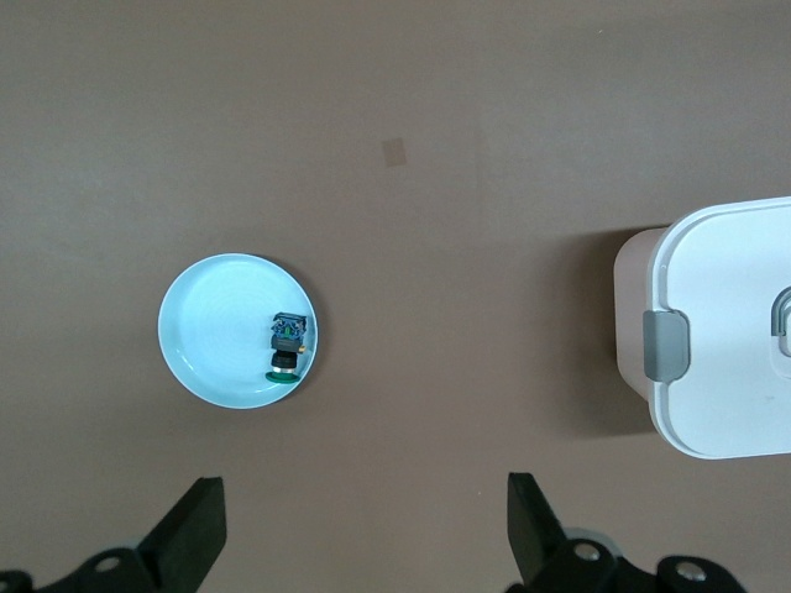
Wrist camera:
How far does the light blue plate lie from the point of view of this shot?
About 569 millimetres.
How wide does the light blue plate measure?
About 184 millimetres.
